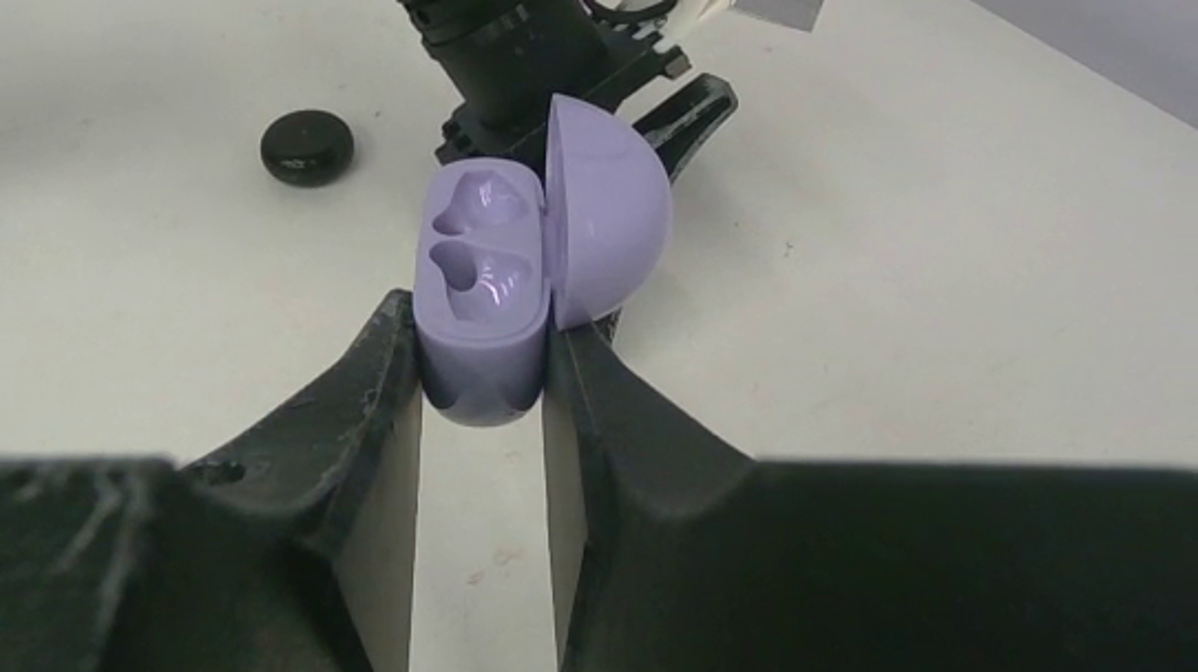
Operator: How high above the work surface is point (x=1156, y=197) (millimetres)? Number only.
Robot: 0
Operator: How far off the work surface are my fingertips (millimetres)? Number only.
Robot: 196
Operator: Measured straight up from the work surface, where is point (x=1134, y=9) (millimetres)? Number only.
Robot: 35
